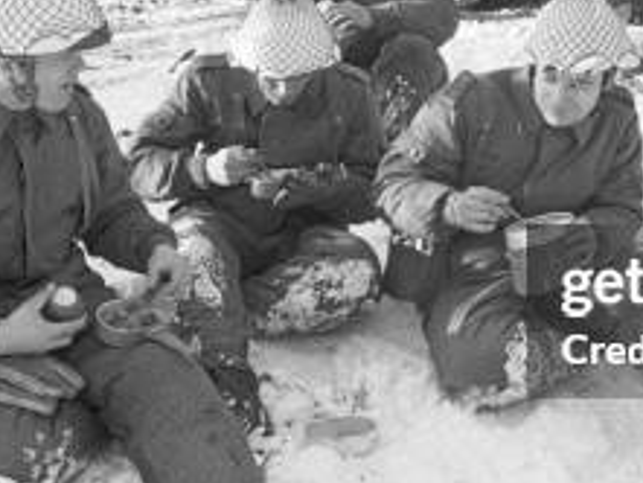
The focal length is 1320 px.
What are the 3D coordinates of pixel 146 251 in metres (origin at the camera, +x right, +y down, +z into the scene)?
(-0.39, 0.02, 2.96)

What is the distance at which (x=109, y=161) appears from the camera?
303 centimetres

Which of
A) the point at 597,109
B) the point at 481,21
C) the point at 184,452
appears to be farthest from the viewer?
the point at 481,21

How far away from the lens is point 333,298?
356cm

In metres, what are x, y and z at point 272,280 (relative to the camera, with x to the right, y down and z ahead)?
(-0.13, 0.10, 3.55)

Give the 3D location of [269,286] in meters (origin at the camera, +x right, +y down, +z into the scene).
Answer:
(-0.14, 0.12, 3.54)

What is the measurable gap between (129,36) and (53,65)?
721 centimetres

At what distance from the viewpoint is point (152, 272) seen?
281cm

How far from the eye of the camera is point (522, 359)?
325 centimetres

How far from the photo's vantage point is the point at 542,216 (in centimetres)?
325

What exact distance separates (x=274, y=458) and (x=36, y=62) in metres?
1.06

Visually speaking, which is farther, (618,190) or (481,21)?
(481,21)

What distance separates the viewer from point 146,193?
145 inches

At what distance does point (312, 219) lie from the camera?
3842 mm

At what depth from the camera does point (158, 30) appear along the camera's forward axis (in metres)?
10.1

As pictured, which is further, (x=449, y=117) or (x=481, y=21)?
(x=481, y=21)

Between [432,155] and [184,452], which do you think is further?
[432,155]

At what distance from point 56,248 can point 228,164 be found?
70 centimetres

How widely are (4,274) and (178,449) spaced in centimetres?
57

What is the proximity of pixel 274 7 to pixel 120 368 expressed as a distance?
1.22m

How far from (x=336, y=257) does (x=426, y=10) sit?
1767 millimetres

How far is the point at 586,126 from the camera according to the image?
326 cm

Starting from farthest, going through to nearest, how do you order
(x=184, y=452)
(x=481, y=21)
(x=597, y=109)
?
(x=481, y=21), (x=597, y=109), (x=184, y=452)
